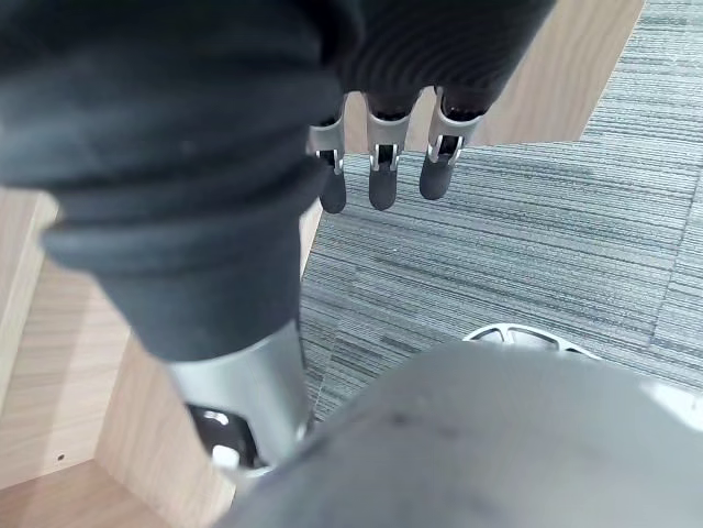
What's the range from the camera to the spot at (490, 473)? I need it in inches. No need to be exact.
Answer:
roughly 3 inches
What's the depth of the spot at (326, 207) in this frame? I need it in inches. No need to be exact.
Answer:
roughly 7 inches
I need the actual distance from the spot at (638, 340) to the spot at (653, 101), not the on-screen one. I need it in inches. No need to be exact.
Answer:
roughly 14 inches
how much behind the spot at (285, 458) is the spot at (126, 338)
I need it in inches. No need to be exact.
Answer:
roughly 27 inches
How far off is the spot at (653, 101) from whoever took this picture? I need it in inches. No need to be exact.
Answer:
roughly 20 inches
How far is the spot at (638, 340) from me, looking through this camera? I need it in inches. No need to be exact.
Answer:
roughly 19 inches
